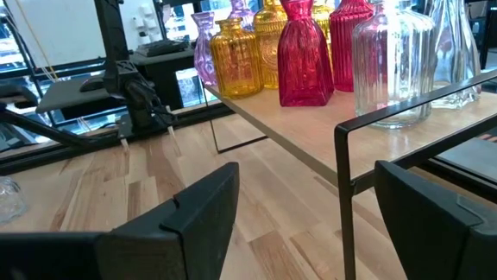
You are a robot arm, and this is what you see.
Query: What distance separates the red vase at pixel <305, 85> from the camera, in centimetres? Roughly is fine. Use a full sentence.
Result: The red vase at pixel <305, 85> sits 29 centimetres from the camera.
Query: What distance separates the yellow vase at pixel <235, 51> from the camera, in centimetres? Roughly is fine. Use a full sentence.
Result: The yellow vase at pixel <235, 51> sits 34 centimetres from the camera.
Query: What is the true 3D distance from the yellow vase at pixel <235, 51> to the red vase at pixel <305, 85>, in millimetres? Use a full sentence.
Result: The segment joining the yellow vase at pixel <235, 51> and the red vase at pixel <305, 85> has a length of 109 millimetres.
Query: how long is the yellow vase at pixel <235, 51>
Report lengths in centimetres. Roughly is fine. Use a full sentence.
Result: Physically, the yellow vase at pixel <235, 51> is about 10 centimetres in length.
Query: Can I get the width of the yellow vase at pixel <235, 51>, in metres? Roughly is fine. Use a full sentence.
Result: The yellow vase at pixel <235, 51> is approximately 0.06 metres in width.
